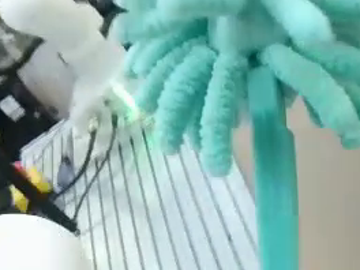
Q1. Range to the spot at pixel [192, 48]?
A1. 11.6 centimeters

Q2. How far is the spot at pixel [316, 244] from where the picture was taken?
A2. 47.1 centimeters

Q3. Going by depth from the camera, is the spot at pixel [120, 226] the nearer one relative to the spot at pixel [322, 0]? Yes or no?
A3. No

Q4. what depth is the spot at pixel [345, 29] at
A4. 10.8 centimeters

